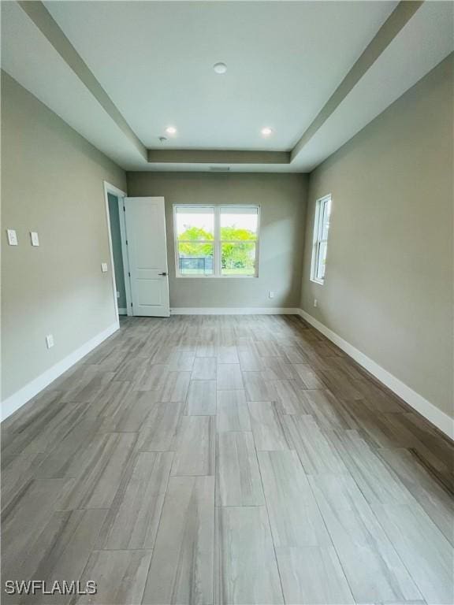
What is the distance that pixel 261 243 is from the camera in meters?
4.52

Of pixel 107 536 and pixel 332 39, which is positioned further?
pixel 332 39

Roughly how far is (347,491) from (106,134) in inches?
161

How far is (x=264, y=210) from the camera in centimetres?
440

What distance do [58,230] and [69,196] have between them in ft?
1.59

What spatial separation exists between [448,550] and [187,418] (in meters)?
1.55

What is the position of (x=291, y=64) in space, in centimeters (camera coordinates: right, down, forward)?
(56, -206, 197)

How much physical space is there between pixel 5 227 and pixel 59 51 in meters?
1.34

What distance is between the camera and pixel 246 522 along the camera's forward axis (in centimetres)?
111

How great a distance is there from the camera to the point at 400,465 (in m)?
1.43

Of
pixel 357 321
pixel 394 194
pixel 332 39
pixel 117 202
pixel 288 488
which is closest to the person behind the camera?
pixel 288 488

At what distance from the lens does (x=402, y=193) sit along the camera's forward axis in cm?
210

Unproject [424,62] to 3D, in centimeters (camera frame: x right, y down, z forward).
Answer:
(148, -179, 170)

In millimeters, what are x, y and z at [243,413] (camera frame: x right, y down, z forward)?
(140, 918, 1871)

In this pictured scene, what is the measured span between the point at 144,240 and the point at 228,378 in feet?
10.2

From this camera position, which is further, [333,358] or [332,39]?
[333,358]

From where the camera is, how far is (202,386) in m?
2.26

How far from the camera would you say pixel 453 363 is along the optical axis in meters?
1.64

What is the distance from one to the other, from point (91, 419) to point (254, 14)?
3159mm

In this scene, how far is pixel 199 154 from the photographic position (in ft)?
12.2

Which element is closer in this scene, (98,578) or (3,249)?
(98,578)

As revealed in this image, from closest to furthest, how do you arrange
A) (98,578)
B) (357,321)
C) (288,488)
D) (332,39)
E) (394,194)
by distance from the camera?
(98,578) → (288,488) → (332,39) → (394,194) → (357,321)

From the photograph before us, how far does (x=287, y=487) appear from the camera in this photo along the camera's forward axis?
1285 mm
